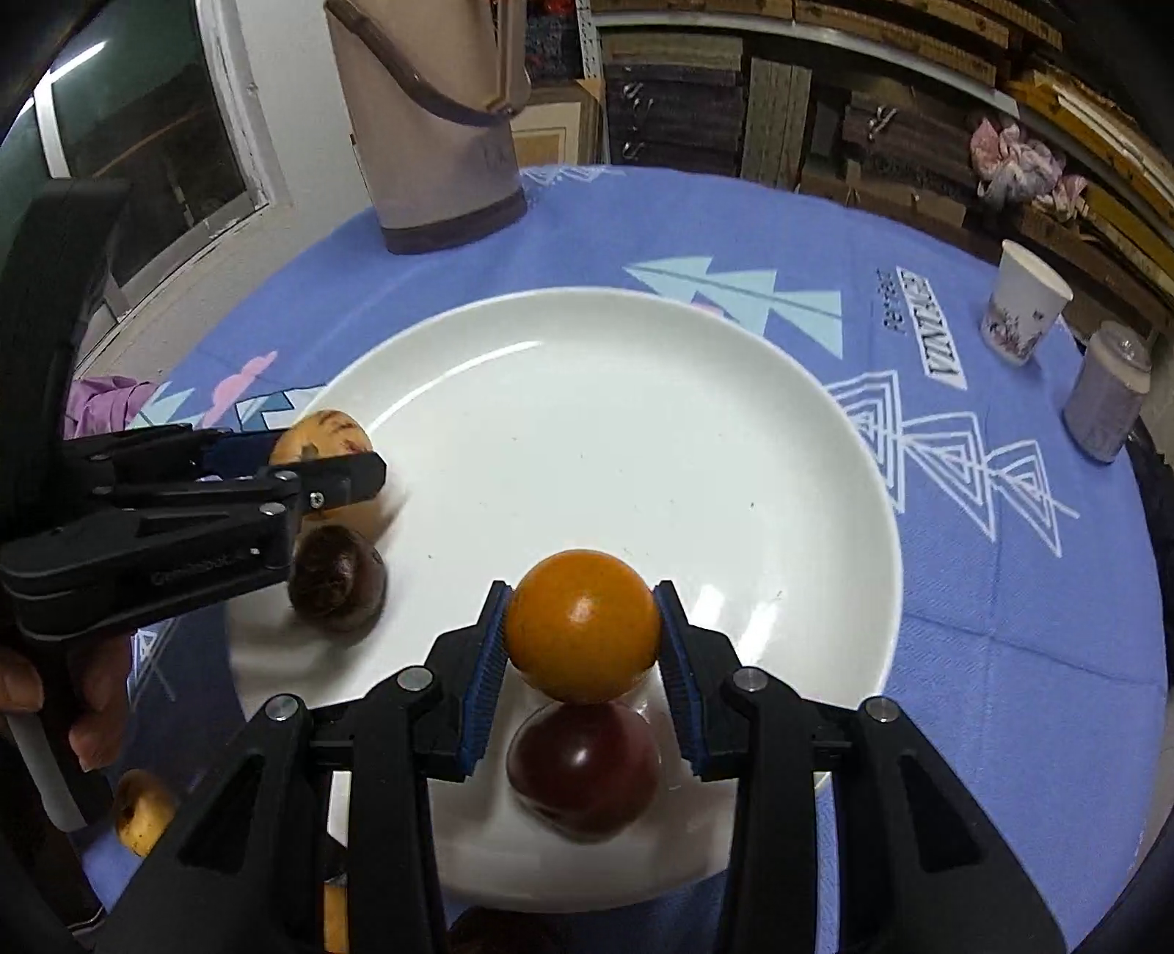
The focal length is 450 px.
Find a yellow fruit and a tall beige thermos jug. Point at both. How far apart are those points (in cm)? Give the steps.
Yellow fruit: pixel (580, 617), depth ≈ 9.2 cm
Tall beige thermos jug: pixel (462, 194), depth ≈ 33.7 cm
Difference across the image ≈ 30.8 cm
Depth difference = 33.7 − 9.2 = 24.5 cm
Total distance = √(difference across the image² + depth difference²) = √(30.8² + 24.5²) = 39.4 cm
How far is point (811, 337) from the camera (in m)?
0.244
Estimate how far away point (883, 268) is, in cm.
29.8
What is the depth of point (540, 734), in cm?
9.8
